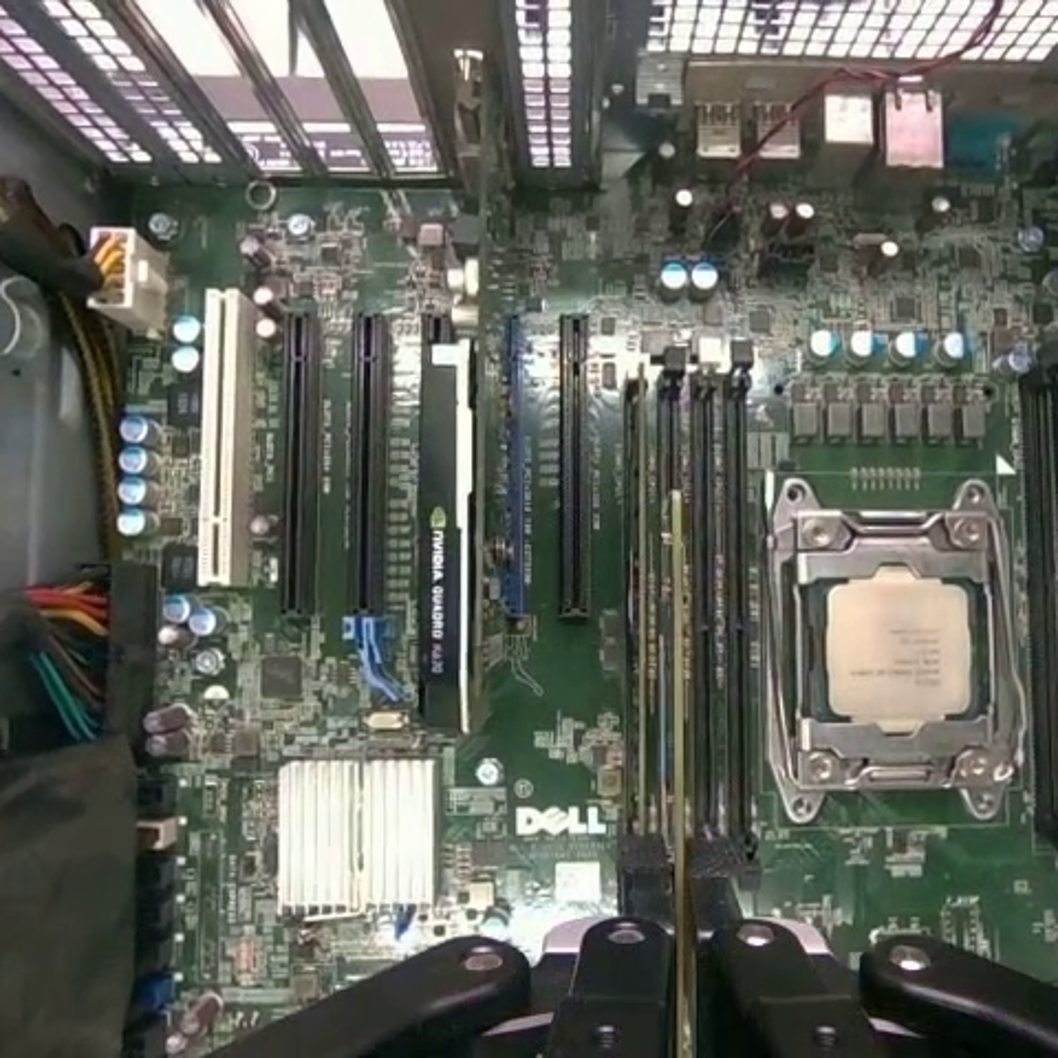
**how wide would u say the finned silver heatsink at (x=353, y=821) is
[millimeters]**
44

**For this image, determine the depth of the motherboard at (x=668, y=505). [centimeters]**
25.9

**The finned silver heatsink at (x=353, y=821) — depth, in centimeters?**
24.7

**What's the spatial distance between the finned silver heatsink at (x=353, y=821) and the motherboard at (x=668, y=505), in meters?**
0.128

